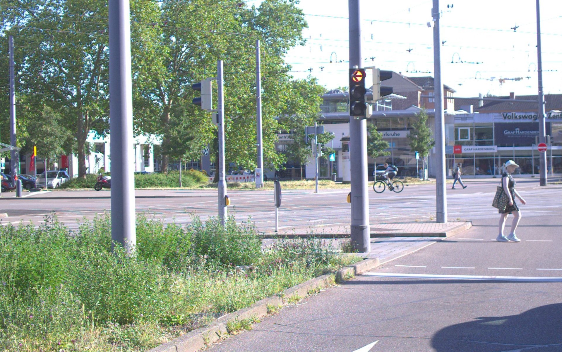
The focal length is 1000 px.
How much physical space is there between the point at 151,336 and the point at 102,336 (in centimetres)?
44

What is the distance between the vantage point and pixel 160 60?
7404cm

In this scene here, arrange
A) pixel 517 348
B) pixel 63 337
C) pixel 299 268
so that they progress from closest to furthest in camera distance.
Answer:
pixel 63 337 → pixel 517 348 → pixel 299 268

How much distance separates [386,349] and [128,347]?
209 centimetres

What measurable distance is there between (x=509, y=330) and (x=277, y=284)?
9.30ft

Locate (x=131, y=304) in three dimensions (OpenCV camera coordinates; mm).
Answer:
(-1330, 1177, 9022)

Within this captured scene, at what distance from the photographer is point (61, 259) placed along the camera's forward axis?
1017 cm

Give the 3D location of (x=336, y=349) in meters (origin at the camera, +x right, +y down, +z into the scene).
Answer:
(0.48, 1.45, 8.31)

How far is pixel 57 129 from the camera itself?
68.7 m

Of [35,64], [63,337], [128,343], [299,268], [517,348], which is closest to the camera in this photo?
[63,337]

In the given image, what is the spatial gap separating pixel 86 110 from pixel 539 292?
65.1m

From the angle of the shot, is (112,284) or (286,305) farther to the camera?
(286,305)

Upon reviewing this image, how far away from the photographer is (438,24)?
950 inches

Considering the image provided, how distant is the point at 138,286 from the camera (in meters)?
8.97

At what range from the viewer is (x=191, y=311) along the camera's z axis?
9.36 metres

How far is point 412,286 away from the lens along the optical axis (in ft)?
41.8

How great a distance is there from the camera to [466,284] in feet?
42.7

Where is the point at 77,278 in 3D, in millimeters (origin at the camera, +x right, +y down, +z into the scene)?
(-1781, 926, 8849)

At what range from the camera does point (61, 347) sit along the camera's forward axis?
7.51 metres

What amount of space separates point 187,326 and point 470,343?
2.46 meters

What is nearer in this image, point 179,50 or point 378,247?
point 378,247

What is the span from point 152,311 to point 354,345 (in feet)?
5.98

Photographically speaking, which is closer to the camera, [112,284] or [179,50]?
[112,284]
